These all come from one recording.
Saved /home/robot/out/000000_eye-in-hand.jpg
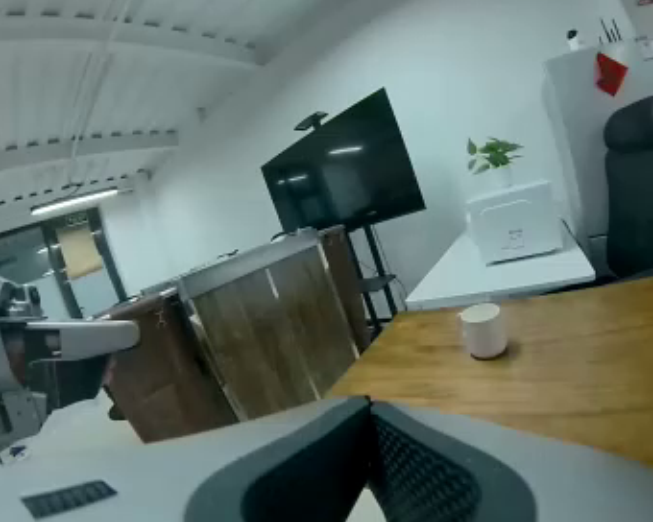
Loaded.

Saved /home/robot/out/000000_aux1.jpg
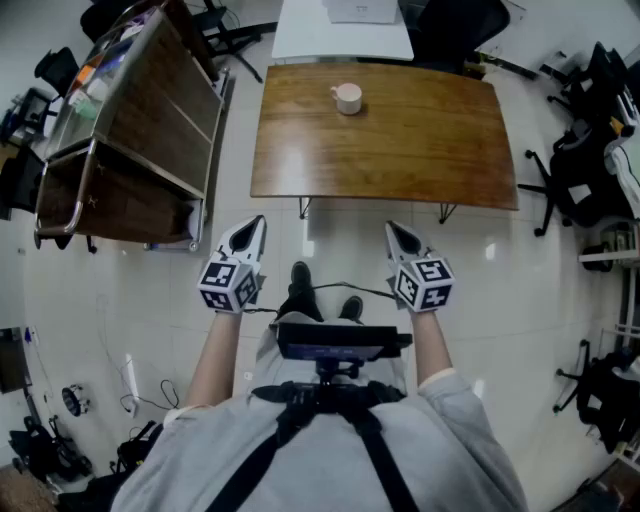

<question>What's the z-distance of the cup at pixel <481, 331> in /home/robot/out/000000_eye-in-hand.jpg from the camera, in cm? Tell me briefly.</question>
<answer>52.2 cm.</answer>
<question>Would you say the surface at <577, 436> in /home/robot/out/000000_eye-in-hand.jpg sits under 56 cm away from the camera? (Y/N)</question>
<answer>Y</answer>
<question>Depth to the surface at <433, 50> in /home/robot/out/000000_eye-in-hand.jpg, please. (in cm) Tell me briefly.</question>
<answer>Looks like 163.6 cm.</answer>
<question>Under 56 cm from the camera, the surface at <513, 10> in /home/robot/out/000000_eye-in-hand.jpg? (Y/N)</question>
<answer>N</answer>
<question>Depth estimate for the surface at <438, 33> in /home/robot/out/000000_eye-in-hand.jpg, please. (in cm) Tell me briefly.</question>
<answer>157.1 cm, roughly.</answer>
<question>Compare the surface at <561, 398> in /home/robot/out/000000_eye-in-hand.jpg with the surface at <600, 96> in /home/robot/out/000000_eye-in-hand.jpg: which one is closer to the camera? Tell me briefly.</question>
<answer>It's the surface at <561, 398> in /home/robot/out/000000_eye-in-hand.jpg.</answer>
